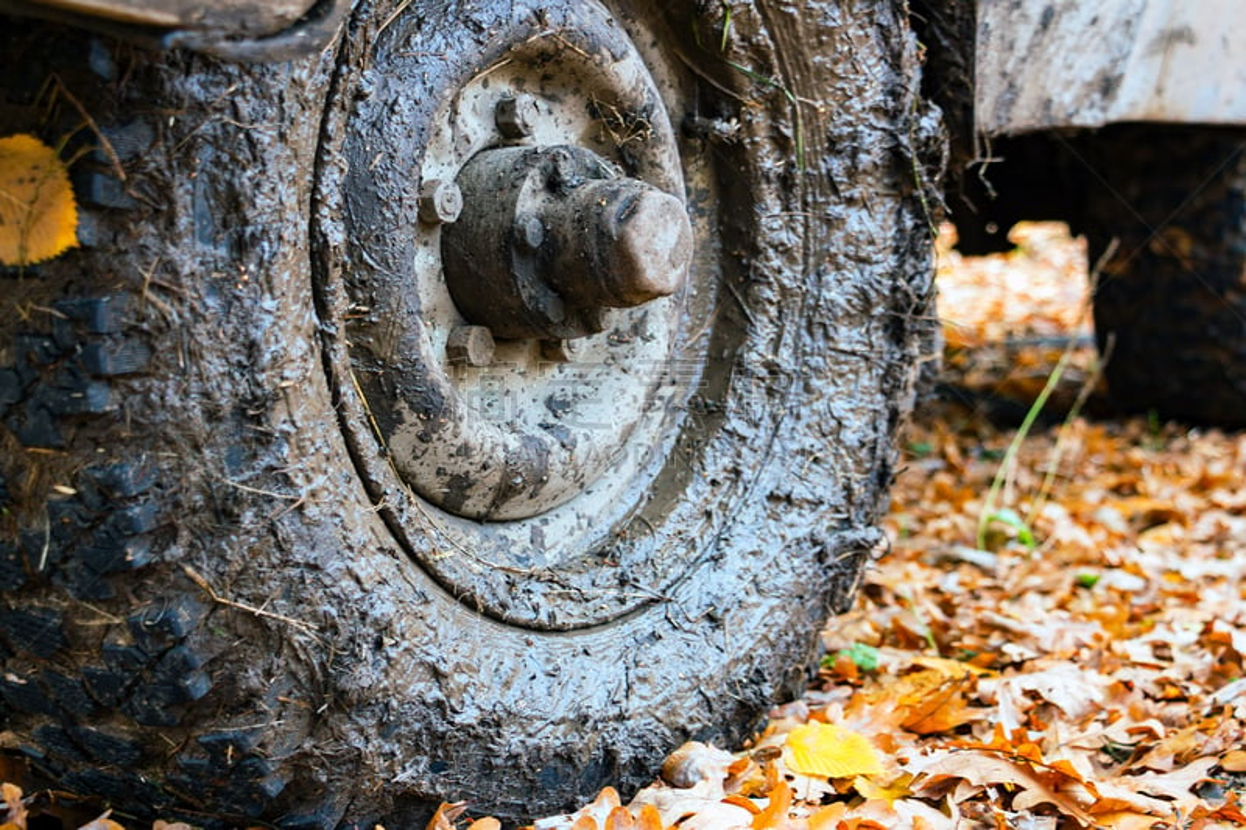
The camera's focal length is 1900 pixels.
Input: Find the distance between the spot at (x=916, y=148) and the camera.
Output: The photo places the spot at (x=916, y=148) at a depth of 120.9cm.
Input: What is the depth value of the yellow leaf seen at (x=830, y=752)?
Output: The yellow leaf seen at (x=830, y=752) sits 111.4cm from the camera.
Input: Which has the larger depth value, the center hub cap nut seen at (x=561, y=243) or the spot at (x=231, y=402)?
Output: For the center hub cap nut seen at (x=561, y=243) versus the spot at (x=231, y=402), the deeper object is the center hub cap nut seen at (x=561, y=243).
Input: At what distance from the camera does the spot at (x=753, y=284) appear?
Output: The range from the camera to the spot at (x=753, y=284) is 120.2cm.
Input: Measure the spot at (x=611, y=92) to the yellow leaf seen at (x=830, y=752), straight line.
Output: The spot at (x=611, y=92) and the yellow leaf seen at (x=830, y=752) are 40.7cm apart.
